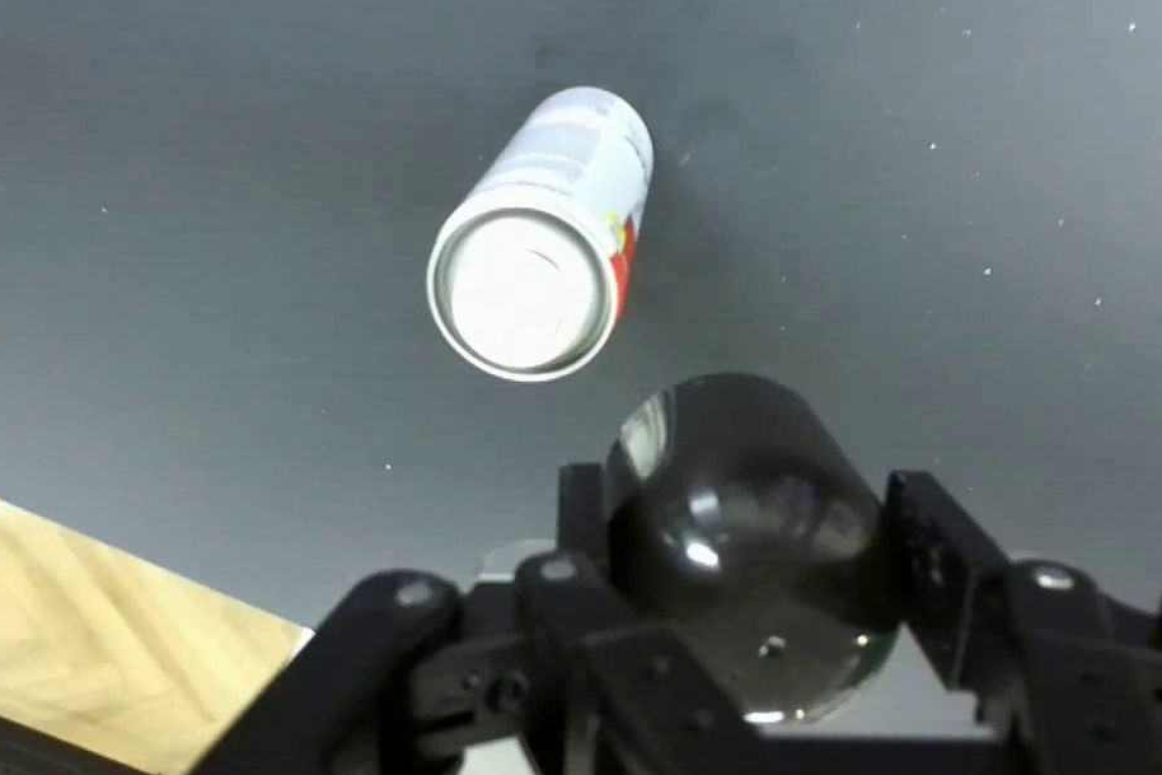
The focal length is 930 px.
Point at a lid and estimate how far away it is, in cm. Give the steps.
Pixel: (516, 285)
Opposite edges: (488, 216), (553, 364)
Span in pixels = sqrt((553 - 488)^2 + (364 - 216)^2) = 162 px
True span: about 4.2 cm
Depth = focal length * true span / span in pixels = 930 * 4.2 / 162 = 24.1 cm
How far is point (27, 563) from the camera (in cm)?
157.5
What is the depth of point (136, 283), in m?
0.426
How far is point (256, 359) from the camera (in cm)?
43.9
